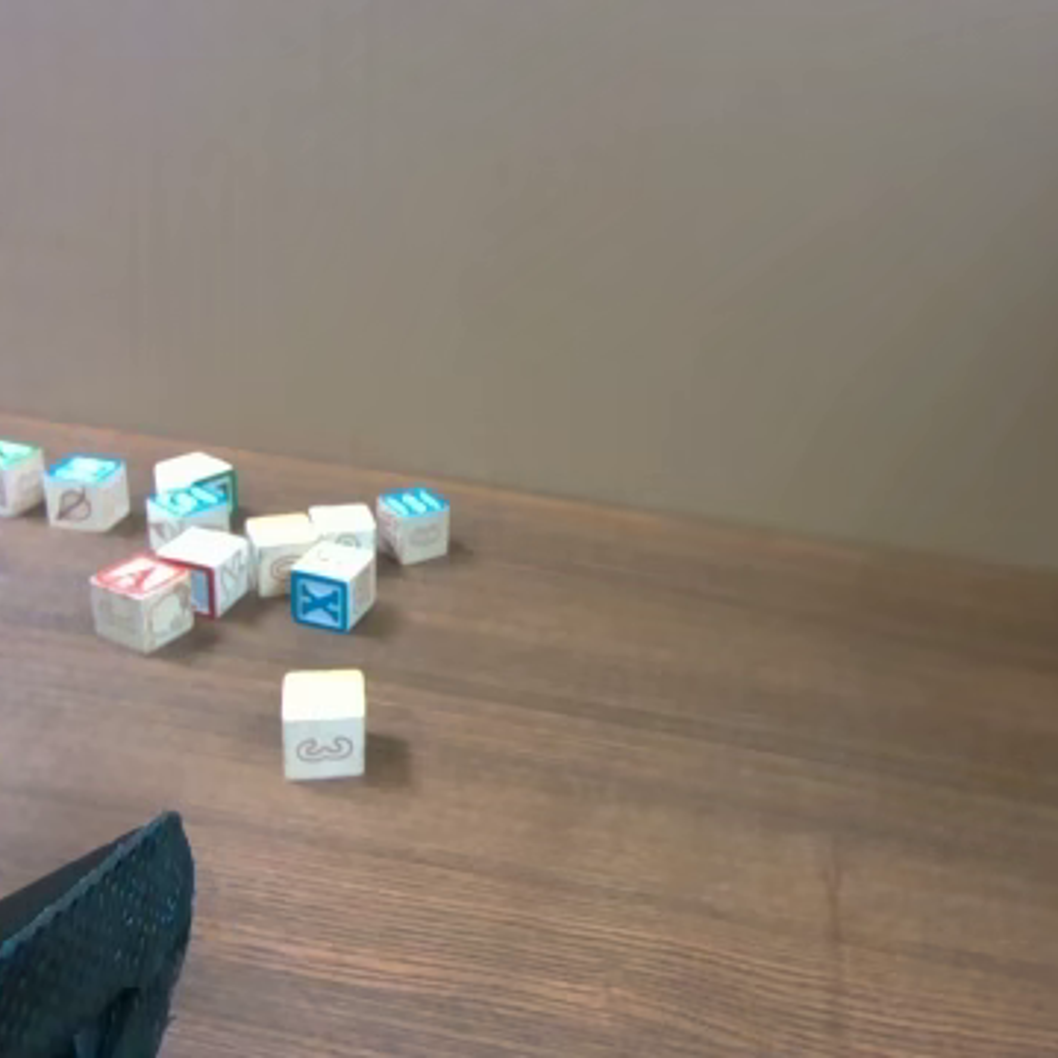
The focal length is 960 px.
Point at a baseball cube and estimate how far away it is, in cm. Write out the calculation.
Pixel: (207, 553)
Endpoints: (189, 530), (237, 598)
Span in the image = √((237 - 189)² + (598 - 530)²) = 83 px
Real span ≈ 4.1 cm
Distance from the camera = focal length · real span / span in the image = 960 · 4.1 / 83 = 47.4 cm
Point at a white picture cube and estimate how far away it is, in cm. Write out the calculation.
Pixel: (324, 695)
Endpoints: (323, 671), (323, 777)
Span in the image = 777 - 671 = 106 px
Real span ≈ 4.0 cm
Distance from the camera = focal length · real span / span in the image = 960 · 4.0 / 106 = 36.2 cm
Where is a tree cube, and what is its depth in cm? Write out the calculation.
Pixel: (142, 589)
Endpoints: (142, 556), (142, 650)
Span in the image = 650 - 556 = 94 px
Real span ≈ 4.3 cm
Distance from the camera = focal length · real span / span in the image = 960 · 4.3 / 94 = 43.9 cm
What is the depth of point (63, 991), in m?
0.07
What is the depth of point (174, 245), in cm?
59.2
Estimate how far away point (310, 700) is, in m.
0.36
